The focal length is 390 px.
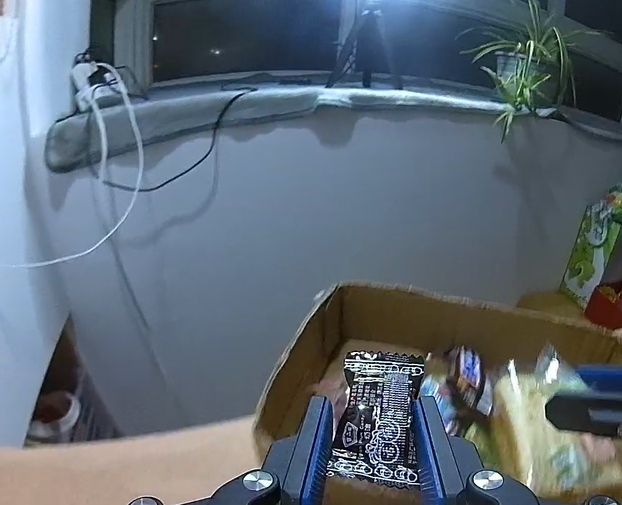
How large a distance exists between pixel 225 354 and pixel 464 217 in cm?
53.1

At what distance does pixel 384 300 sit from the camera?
0.308 metres

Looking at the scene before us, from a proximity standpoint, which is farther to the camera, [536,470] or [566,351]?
[566,351]

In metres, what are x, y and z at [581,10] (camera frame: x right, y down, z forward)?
(1.136, -1.189, 1.176)

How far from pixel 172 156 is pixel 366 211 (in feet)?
1.079

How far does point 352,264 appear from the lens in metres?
0.687

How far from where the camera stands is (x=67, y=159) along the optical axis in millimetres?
486

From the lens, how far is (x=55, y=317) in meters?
0.546

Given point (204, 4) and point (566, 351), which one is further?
point (204, 4)

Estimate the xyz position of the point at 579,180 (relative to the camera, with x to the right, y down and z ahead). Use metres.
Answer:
(0.590, -0.186, 0.702)

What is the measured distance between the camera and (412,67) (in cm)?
128.1

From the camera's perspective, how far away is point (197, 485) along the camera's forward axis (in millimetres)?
213

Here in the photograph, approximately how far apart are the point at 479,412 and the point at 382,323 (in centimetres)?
11.5

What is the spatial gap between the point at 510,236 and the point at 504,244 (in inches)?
0.82

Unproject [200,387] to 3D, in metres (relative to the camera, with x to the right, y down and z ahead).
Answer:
(-0.236, 0.270, 0.743)

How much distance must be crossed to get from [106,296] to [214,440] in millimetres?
477

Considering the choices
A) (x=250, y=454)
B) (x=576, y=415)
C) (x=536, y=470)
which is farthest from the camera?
(x=250, y=454)

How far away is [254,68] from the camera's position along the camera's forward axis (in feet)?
4.017

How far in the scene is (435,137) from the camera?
1.997 feet

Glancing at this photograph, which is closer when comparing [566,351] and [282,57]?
[566,351]

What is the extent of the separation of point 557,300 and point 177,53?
1381 mm

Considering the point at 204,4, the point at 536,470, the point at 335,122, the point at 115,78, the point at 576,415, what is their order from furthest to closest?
the point at 204,4 > the point at 115,78 > the point at 335,122 > the point at 536,470 > the point at 576,415

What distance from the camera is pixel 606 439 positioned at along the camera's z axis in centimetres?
17.7
